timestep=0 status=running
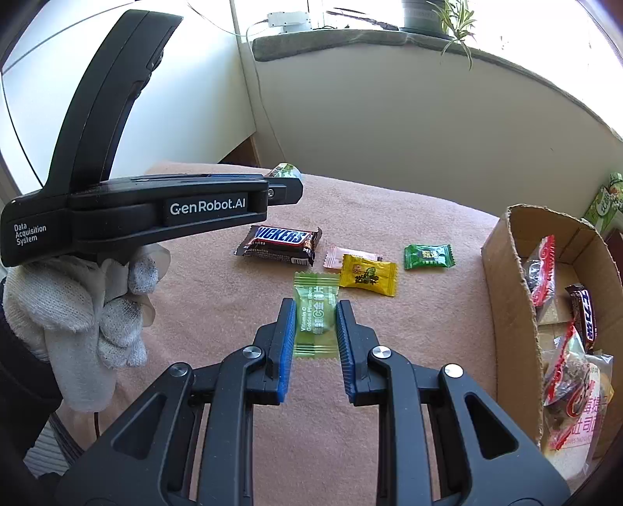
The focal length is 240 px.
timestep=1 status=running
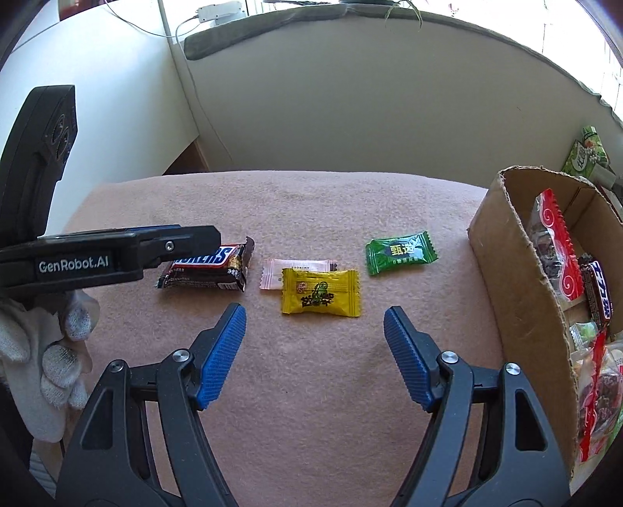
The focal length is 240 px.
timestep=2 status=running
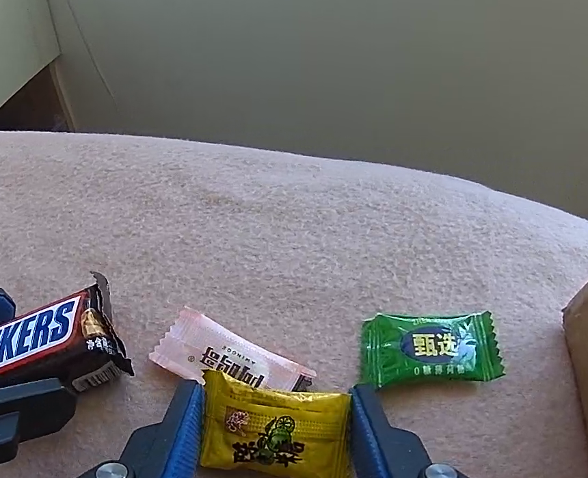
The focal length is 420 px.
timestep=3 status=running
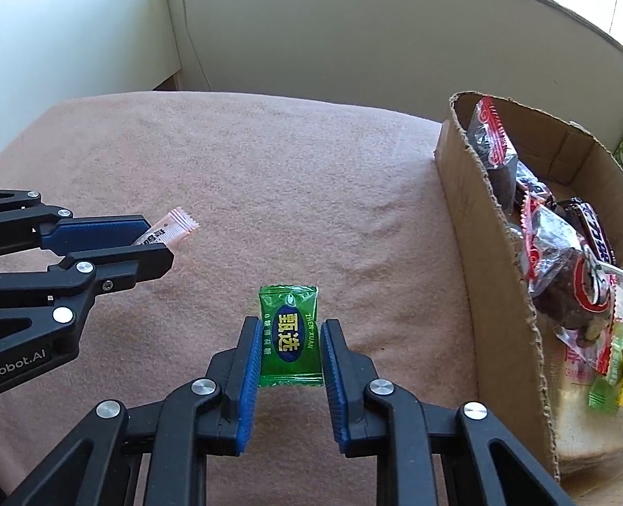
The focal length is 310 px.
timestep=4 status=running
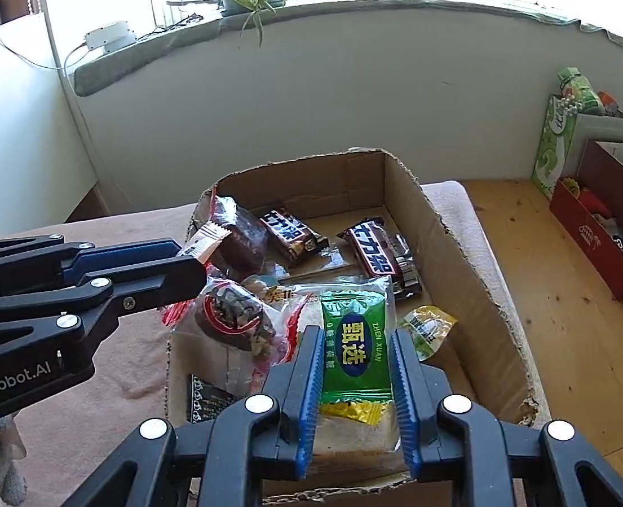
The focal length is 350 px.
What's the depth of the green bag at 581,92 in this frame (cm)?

50.5 cm.

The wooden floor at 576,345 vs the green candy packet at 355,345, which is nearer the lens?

The green candy packet.

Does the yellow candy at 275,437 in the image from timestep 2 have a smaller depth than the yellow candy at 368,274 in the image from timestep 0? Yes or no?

Yes.

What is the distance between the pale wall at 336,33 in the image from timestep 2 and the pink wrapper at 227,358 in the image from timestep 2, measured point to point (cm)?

49.6 cm.

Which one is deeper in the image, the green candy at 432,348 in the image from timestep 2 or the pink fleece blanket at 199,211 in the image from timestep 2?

The pink fleece blanket.

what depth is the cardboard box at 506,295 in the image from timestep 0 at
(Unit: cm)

12.8 cm.

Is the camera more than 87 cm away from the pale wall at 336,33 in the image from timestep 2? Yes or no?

No.

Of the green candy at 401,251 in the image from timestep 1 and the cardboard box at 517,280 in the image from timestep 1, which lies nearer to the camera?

The cardboard box.

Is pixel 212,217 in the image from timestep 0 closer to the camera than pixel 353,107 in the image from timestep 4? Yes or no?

Yes.

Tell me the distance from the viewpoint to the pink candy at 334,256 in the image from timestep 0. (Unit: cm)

20.9 cm.

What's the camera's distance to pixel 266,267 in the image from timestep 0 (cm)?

21.2 cm.

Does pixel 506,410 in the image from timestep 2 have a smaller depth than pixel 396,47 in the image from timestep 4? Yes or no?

Yes.

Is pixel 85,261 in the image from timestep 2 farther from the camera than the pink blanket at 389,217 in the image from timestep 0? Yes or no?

No.

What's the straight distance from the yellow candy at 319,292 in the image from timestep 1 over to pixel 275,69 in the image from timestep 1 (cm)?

54.4 cm.

